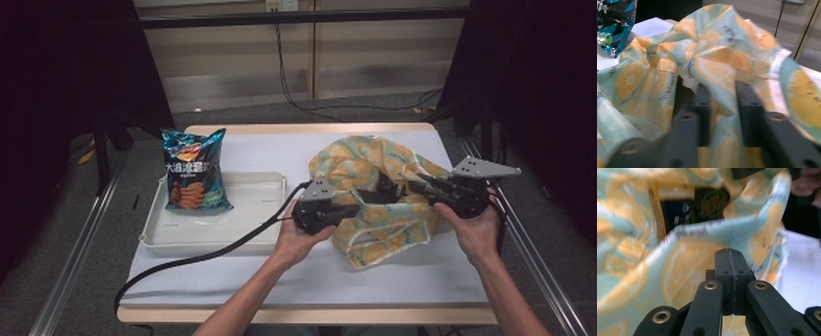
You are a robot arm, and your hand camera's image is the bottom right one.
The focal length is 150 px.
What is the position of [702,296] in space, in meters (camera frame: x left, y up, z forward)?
(0.003, -0.019, 0.065)

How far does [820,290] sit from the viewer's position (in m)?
0.240

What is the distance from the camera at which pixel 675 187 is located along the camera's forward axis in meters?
0.177

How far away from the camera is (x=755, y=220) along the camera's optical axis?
0.377ft

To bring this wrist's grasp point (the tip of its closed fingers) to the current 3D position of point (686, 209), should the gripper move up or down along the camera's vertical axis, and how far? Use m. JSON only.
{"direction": "up", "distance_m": 0.063}

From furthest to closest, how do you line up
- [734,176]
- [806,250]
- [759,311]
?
[806,250]
[734,176]
[759,311]

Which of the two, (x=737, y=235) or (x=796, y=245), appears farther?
(x=796, y=245)

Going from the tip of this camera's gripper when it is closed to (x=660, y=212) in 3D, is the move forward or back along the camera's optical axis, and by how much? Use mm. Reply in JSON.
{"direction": "forward", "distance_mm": 73}

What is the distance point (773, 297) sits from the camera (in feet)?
0.206

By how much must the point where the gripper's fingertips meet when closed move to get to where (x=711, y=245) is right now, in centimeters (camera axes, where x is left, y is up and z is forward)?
(1.0, 1.3, 0.5)

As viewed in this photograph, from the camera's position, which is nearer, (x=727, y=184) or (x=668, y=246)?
(x=668, y=246)

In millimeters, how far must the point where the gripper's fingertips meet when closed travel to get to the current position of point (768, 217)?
51

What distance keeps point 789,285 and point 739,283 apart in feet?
0.663

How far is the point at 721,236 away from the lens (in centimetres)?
11.6

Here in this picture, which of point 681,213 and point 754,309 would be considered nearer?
point 754,309

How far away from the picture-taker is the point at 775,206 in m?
0.124

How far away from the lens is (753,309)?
6.9 cm

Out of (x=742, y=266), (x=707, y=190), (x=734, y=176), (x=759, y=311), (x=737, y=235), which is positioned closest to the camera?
(x=759, y=311)

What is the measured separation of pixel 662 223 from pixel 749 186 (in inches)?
4.53

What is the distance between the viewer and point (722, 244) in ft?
0.400

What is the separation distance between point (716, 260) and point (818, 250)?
0.326m

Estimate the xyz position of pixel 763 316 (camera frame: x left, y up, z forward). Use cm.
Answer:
(-2.0, -2.4, 5.6)

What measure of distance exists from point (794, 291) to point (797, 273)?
0.045m

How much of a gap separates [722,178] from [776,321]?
0.525 ft

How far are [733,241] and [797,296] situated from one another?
0.568 feet

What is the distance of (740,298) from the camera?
8.1cm

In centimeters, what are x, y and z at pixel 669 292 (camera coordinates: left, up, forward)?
(2.6, -2.6, 9.9)
